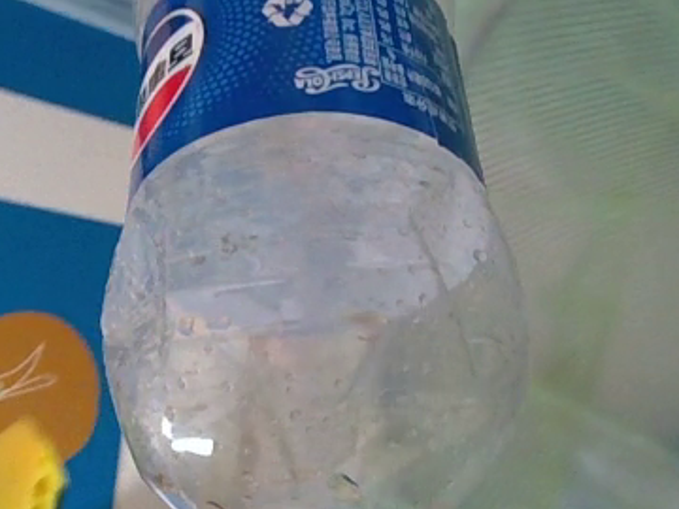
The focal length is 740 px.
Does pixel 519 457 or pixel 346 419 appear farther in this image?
pixel 519 457

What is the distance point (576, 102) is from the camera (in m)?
0.264

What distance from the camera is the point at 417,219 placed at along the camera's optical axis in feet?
0.299

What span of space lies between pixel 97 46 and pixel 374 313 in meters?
0.806

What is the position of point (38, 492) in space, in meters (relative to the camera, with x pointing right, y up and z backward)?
(-0.137, -0.108, -0.326)

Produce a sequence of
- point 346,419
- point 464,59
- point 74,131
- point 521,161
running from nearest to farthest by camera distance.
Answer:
point 346,419, point 464,59, point 521,161, point 74,131

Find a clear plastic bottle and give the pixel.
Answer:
(300, 221)

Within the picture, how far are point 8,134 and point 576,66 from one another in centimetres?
63.9

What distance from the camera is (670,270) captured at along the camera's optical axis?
1.056ft

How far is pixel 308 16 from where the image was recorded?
0.105 m

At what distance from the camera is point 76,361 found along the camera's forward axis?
75.9 cm

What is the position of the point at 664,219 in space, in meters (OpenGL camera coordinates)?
(0.135, 0.014, -0.310)

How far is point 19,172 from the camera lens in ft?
2.444

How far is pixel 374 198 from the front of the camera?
0.090 metres

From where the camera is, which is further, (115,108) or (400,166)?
(115,108)

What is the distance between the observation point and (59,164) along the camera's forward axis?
77.0 centimetres

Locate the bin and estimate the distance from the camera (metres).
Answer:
(676, 200), 0.307 metres

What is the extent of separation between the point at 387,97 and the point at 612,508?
0.725 feet

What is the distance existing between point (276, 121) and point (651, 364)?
10.79 inches
